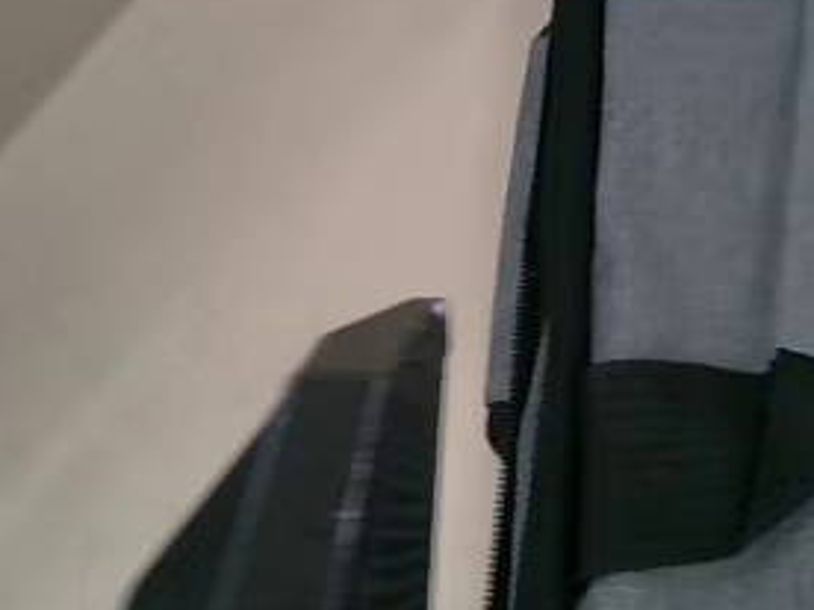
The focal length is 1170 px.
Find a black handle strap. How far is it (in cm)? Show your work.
Location: (688, 464)
Edge pixels: (703, 367), (713, 559)
Span in the image = sqrt((713 - 703)^2 + (559 - 367)^2) = 192 px
Physical span ≈ 3.3 cm
Distance from the camera = focal length * physical span / span in the image = 1170 * 3.3 / 192 = 20.1 cm
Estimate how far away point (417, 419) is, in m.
0.084
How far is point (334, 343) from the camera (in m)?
0.087
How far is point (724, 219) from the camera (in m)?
0.226
